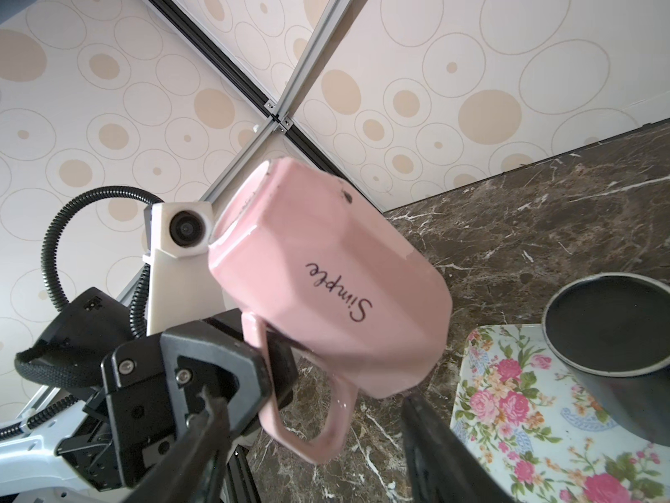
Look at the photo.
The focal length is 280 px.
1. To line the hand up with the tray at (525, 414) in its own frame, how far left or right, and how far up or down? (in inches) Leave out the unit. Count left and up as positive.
-8.4, -7.2
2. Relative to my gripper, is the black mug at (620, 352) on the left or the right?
right
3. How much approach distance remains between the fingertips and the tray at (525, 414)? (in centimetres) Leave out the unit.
12.1
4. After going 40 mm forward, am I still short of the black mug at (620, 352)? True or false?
True.
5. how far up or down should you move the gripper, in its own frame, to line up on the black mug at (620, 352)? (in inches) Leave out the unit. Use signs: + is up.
-2.1
